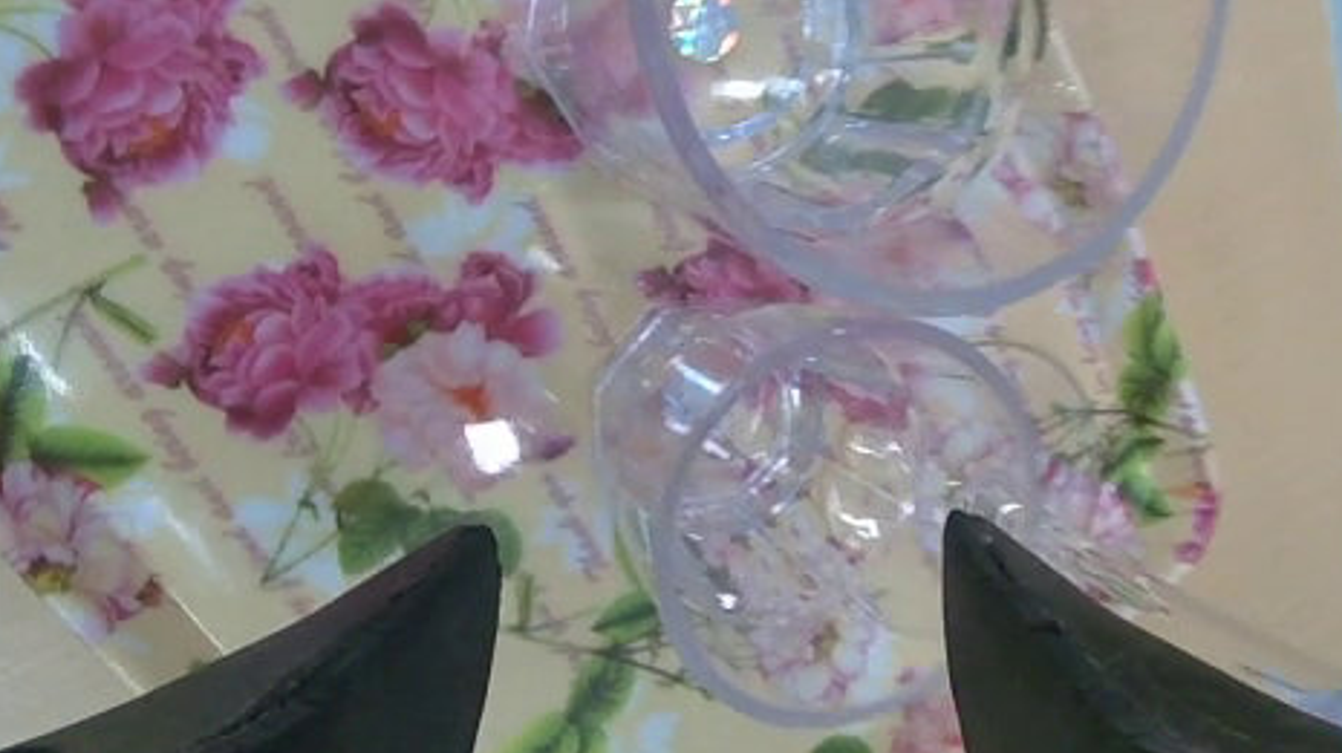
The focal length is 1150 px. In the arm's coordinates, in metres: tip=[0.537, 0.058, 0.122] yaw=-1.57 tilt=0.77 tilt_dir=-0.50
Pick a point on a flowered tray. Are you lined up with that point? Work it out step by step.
Flowered tray: pixel (212, 209)
Where the gripper would land if it went straight down: (557, 418)
Gap right in the picture ~ -0.056 m
Gap up in the picture ~ 0.042 m
Picture right, in the arm's axes = (cos(yaw), sin(yaw)) = (cos(-1.57), sin(-1.57)) = (0.001, -1.000)
Picture up, in the arm's axes = (-sin(yaw), cos(yaw)) = (1.000, 0.001)
Move = gap right * picture right + gap up * picture up = -0.056 * (0.001, -1.000) + 0.042 * (1.000, 0.001) = (0.042, 0.056) m
Target = tip + move = (0.537, 0.058) + (0.042, 0.056) = (0.579, 0.114) m
Distance to move = sqrt(0.042**2 + 0.056**2) = 0.070 m
Lined up (within 0.02 m)? 0.070 >= 0.02, so no
